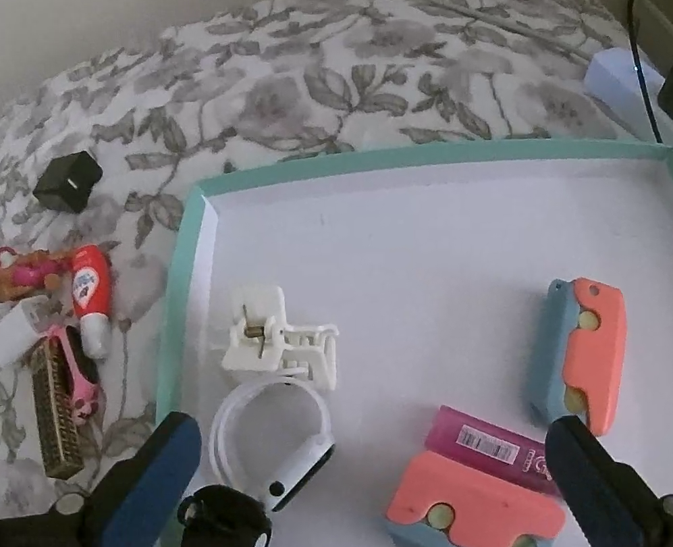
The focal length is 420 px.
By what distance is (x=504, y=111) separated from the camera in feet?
0.834

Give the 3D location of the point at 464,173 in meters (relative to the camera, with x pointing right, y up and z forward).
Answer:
(0.072, 0.057, 0.222)

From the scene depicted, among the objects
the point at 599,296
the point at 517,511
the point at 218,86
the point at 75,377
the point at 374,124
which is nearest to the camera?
the point at 517,511

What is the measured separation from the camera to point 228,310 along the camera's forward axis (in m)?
0.217

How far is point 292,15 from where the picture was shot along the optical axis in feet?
1.182

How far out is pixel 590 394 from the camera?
0.473 ft

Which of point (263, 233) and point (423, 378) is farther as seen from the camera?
point (263, 233)

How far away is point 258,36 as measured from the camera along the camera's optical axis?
34.9 centimetres

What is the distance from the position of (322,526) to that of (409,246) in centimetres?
14.5

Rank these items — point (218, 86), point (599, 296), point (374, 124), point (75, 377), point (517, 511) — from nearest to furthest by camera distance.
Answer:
point (517, 511)
point (599, 296)
point (75, 377)
point (374, 124)
point (218, 86)

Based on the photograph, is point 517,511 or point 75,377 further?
point 75,377

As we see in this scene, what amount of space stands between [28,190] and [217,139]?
0.214 m

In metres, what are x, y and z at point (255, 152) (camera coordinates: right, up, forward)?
(-0.055, 0.081, 0.269)

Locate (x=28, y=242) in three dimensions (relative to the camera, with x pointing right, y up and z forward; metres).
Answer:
(-0.265, 0.030, 0.284)

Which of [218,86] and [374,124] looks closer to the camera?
[374,124]

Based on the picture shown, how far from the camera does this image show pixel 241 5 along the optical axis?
1.339 ft

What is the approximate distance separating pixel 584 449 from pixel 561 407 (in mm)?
77

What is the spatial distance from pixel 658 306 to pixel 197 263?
25.3 cm

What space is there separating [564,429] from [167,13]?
0.558m

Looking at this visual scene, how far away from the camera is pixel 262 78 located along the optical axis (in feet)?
1.011

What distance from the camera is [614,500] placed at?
6.1 cm

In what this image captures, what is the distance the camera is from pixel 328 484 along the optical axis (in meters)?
0.168

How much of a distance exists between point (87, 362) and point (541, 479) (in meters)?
0.247
